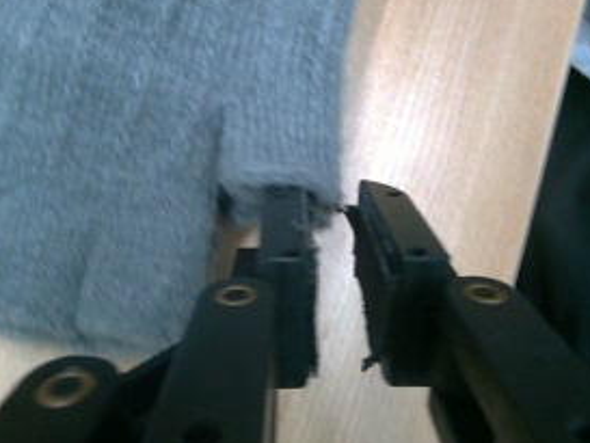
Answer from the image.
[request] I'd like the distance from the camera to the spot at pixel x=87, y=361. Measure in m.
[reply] Approximately 0.06 m
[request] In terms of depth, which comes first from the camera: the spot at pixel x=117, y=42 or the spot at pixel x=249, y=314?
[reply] The spot at pixel x=249, y=314
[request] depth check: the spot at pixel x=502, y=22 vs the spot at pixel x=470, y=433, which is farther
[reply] The spot at pixel x=502, y=22
